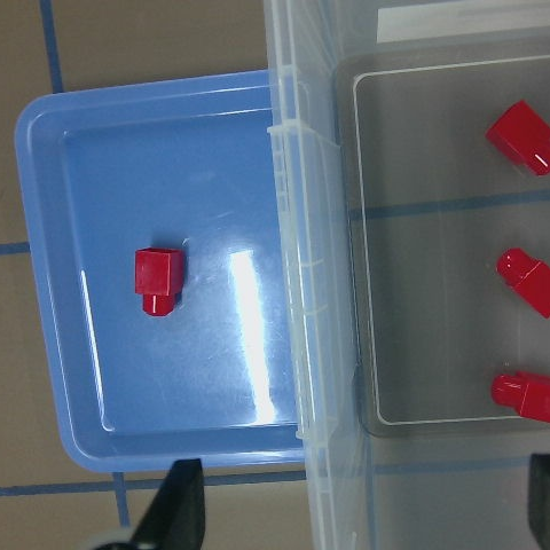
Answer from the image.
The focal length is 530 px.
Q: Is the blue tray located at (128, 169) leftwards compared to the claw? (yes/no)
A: Yes
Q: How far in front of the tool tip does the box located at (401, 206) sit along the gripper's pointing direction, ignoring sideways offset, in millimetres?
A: 307 millimetres
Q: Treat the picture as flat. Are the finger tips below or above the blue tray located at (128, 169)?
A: Below
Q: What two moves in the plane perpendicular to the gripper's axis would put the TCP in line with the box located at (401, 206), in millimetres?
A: 56 millimetres to the right and 86 millimetres up
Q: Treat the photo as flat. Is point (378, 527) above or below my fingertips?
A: Below
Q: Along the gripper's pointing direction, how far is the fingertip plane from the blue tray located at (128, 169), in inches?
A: 12.9 inches
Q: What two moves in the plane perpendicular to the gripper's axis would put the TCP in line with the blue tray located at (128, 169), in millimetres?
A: 185 millimetres to the left and 120 millimetres up
